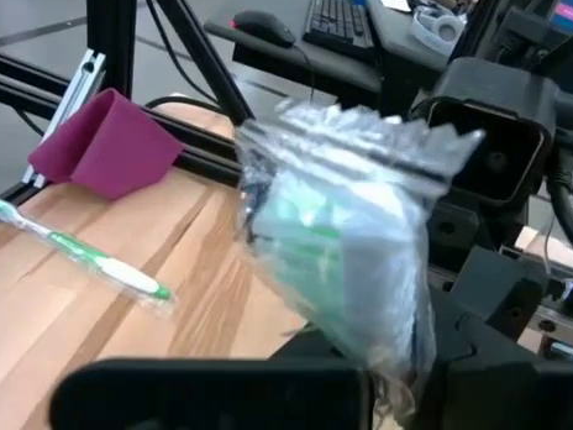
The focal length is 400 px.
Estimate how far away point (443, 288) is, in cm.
16.7
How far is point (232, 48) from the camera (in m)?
0.770
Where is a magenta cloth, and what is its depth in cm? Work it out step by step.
Pixel: (110, 141)
Opposite edges: (80, 184), (142, 110)
Size in the image = sqrt((142 - 80)^2 + (184 - 110)^2) = 97 px
Actual size ≈ 9.6 cm
Distance from the camera = focal length * actual size / size in the image = 400 * 9.6 / 97 = 39.6 cm
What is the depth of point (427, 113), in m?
0.160
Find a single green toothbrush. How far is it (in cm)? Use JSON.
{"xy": [72, 252], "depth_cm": 34.9}
